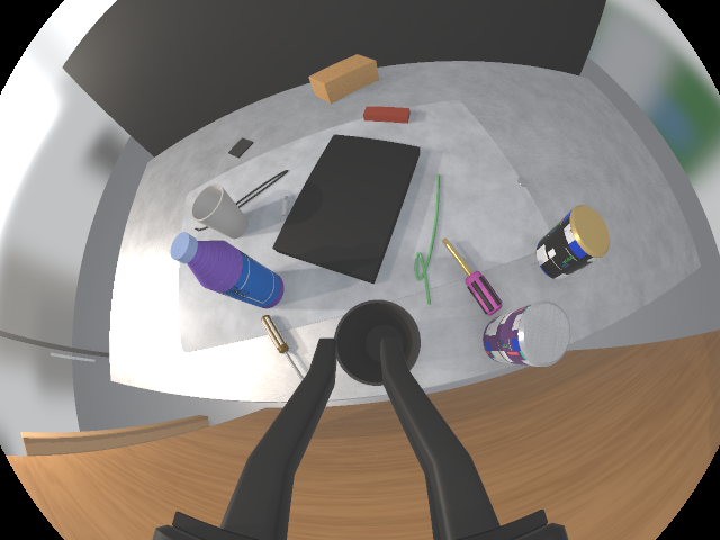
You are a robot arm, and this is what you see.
> Can you estimate how far the cup near (x=368, y=334) is from the screwdriver near (x=477, y=285)?
16.2 cm
> Given 54 cm, is the screwdriver near (x=477, y=285) nearer the camera than that?
yes
> If I'm looking through this camera, how far away is the surface at (x=385, y=449)?
51.1 cm
> Depth to the can near (x=529, y=335), please.
19.0 cm
> depth from camera for the bottle near (x=228, y=270)
24.8 cm
> Work out how far the box near (x=350, y=206) is from the camera's viewpoint.
37.7 cm
> Compare the depth of the surface at (x=176, y=324) and the cup near (x=368, y=334). Which is farther?
the surface at (x=176, y=324)
